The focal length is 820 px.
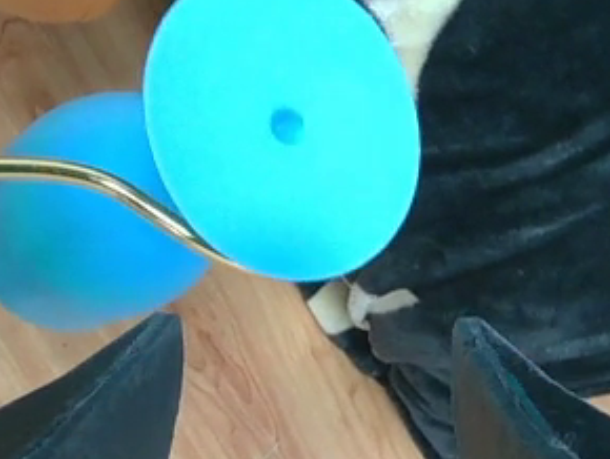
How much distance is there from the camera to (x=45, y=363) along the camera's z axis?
424mm

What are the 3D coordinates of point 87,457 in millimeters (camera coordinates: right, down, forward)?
(-25, 27, 97)

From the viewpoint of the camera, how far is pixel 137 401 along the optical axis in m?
0.119

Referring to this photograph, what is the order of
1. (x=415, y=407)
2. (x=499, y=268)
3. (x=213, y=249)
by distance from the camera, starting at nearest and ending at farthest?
(x=213, y=249)
(x=499, y=268)
(x=415, y=407)

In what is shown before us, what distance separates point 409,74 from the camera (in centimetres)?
32.8

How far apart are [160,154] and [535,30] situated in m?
0.184

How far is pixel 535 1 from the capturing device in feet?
0.973

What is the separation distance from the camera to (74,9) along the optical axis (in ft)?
1.130

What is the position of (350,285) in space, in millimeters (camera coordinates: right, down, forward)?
(25, 31, 451)

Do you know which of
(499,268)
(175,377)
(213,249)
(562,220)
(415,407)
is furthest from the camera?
(415,407)

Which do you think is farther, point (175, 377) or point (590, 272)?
point (590, 272)

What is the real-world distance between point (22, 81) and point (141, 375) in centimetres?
34.5

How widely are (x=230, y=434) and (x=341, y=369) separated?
88 millimetres

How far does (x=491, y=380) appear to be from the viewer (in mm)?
111

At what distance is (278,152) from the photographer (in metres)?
0.188

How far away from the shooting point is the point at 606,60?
30.0cm

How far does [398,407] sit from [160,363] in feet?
1.438

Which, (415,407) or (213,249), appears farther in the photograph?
(415,407)

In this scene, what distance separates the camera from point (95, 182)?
174 millimetres

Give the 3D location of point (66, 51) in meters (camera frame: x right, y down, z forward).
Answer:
(-0.127, -0.095, 0.445)

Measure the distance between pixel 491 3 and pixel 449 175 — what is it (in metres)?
0.075

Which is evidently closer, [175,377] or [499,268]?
[175,377]

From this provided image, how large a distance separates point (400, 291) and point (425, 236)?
51 mm
